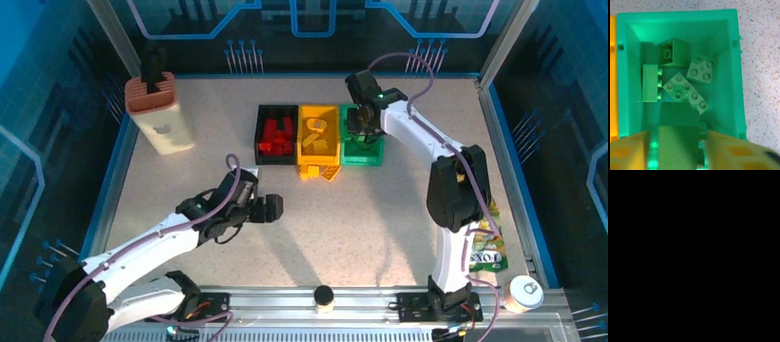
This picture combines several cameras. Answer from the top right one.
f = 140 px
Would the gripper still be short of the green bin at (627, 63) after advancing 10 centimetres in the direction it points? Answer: No.
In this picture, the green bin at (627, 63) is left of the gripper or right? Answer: Left.
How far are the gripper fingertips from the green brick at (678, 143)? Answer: 1.8 centimetres.
